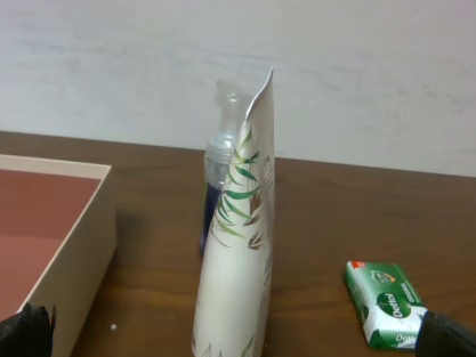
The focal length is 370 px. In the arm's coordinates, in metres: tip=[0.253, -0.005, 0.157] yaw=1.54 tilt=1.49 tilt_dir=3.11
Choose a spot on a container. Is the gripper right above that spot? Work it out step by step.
Container: pixel (89, 262)
Spot straight below the gripper: below the image
Error right in the image ≈ -0.108 m
Error up in the image ≈ 0.164 m
Image right, in the arm's axes = (cos(yaw), sin(yaw)) = (cos(1.54), sin(1.54)) = (0.031, 1.000)
Image up, in the arm's axes = (-sin(yaw), cos(yaw)) = (-1.000, 0.031)
Move = error right × image right + error up × image up = -0.108 × (0.031, 1.000) + 0.164 × (-1.000, 0.031) = (-0.167, -0.103) m
Goal = tip + move = (0.253, -0.005) + (-0.167, -0.103) = (0.086, -0.108) m
Length of the move = √((-0.167)² + (-0.103)²) = 0.196 m
Lined up (within 0.02 m)? 0.196 ≥ 0.02, so no
